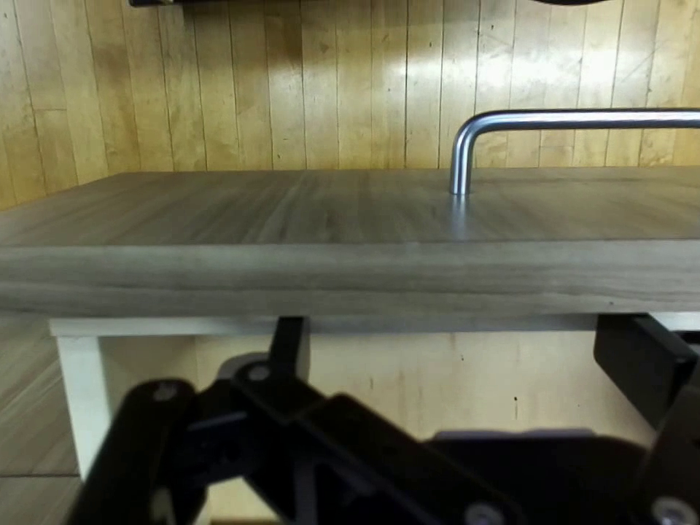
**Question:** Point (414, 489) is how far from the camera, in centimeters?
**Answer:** Roughly 7.4 centimeters

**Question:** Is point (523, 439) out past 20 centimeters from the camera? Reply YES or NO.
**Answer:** NO

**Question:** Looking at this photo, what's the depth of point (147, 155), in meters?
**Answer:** Roughly 0.952 meters

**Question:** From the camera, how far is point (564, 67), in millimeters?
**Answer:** Roughly 872 millimeters

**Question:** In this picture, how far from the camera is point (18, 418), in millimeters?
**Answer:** Roughly 396 millimeters

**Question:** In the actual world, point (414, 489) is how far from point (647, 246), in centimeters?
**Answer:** Roughly 9.6 centimeters

